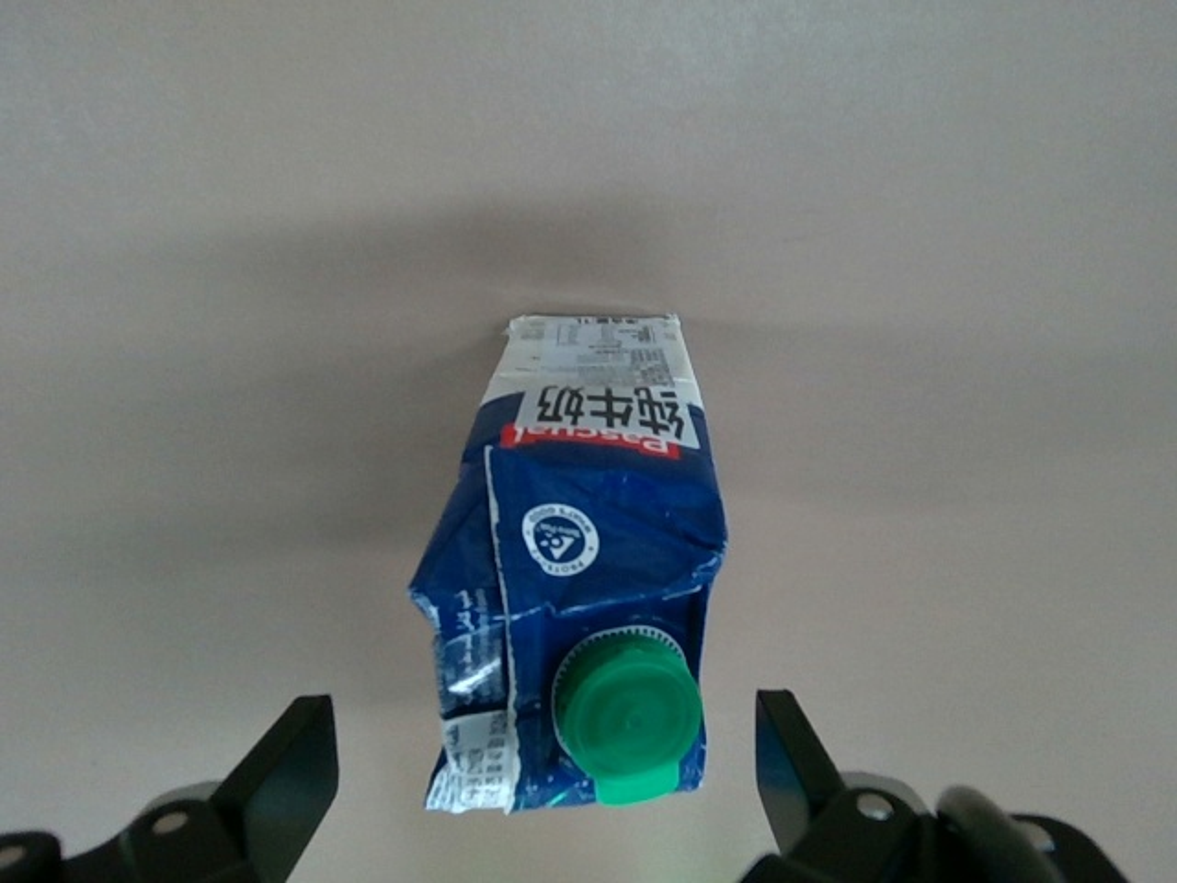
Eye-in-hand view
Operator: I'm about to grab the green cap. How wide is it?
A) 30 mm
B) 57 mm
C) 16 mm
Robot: A)
